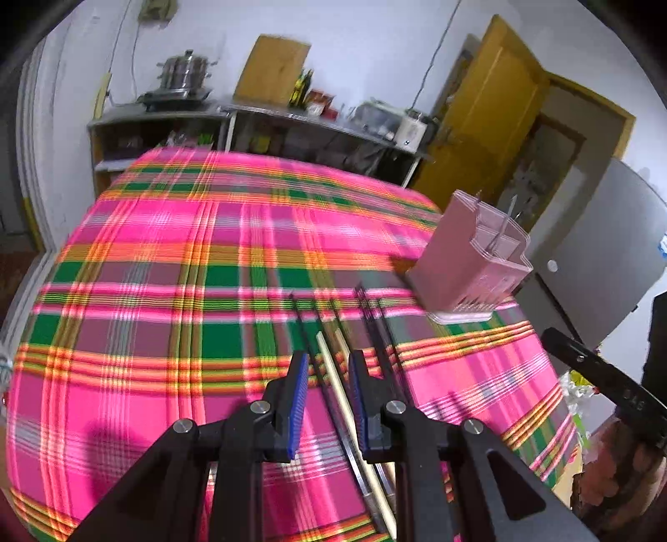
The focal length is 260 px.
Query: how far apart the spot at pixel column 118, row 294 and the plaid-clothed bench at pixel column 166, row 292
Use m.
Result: about 0.054 meters
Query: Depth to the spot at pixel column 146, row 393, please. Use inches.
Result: about 5.7 inches
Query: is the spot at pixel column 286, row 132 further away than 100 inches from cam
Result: no
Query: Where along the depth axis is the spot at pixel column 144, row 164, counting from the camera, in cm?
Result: about 35.6 centimeters
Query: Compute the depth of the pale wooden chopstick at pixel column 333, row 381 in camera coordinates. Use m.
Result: about 0.209 meters
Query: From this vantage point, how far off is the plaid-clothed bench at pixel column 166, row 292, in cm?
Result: about 20.7 centimeters
